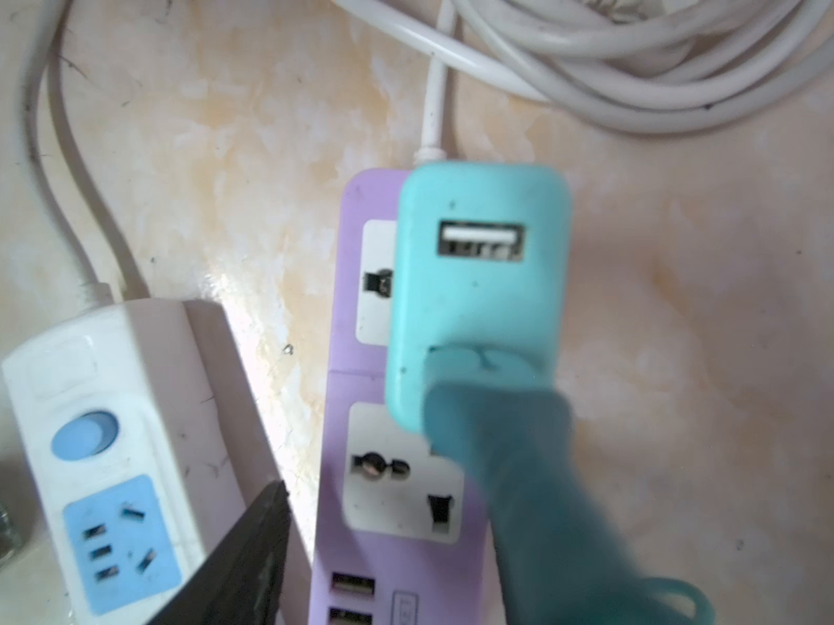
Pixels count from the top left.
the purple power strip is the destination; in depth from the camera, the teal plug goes farther
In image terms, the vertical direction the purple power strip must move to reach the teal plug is up.
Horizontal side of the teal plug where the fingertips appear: left
